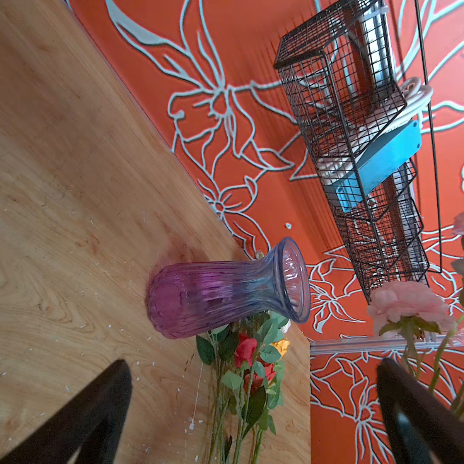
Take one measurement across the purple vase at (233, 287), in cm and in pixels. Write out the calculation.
Physical size: about 22.8 cm
Endpoints: (147, 298), (307, 278)
Size in the image = sqrt((307 - 147)^2 + (298 - 278)^2) = 161 px
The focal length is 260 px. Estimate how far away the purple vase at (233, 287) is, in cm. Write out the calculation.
Depth = focal length * physical size / size in the image = 260 * 22.8 / 161 = 36.8 cm
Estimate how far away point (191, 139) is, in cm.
52.6
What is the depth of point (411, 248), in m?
0.585
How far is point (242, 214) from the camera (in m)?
0.637
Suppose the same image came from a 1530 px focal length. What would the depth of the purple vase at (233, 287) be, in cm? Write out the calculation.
Depth = focal length * physical size / size in the image = 1530 * 22.8 / 161 = 216.7 cm
